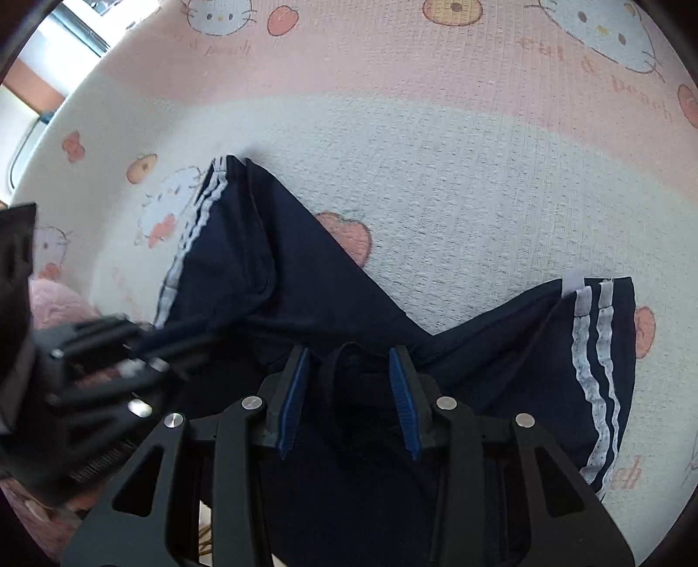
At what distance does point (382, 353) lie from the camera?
0.393ft

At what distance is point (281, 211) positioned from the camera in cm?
14.6

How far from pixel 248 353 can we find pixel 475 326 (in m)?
0.111

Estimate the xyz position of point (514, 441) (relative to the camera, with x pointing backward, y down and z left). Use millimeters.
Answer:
(-57, 44, -48)

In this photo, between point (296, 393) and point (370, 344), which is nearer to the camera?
point (296, 393)

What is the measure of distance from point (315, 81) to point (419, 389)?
24.0 centimetres

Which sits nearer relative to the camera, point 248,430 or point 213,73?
point 248,430

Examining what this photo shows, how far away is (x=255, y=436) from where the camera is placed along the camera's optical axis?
6.3 centimetres

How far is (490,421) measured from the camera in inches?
2.69

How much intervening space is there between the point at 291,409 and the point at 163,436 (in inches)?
1.61

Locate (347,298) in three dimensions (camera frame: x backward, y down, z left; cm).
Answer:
(-12.7, 0.5, 0.1)

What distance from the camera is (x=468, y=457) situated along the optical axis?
2.11 inches

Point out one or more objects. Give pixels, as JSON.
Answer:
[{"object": "quilted bed cover", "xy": [458, 183]}]

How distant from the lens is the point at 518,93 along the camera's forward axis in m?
0.117

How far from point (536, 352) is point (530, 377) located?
0.039 feet

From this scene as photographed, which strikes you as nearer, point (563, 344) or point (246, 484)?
point (246, 484)

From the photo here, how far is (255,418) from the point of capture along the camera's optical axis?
0.068 meters

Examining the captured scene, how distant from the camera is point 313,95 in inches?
7.00
